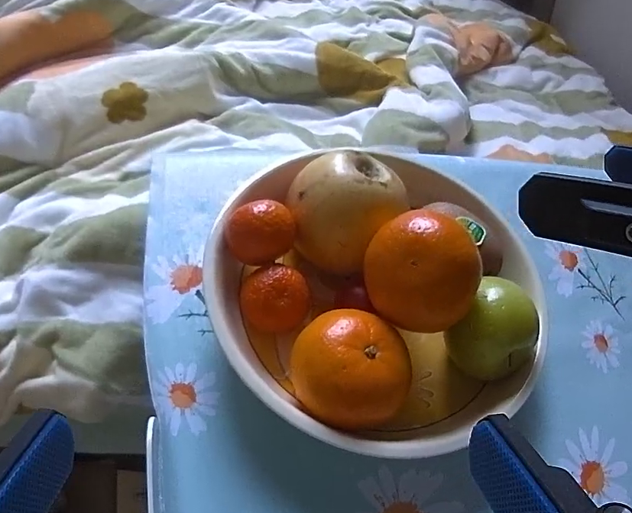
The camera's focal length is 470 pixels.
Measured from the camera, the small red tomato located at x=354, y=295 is 9.7 inches away.
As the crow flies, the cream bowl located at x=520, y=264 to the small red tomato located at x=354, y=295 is 4.5 inches.
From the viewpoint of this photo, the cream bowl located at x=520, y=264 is 11.0 inches away.
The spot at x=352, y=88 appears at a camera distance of 27.8 inches.
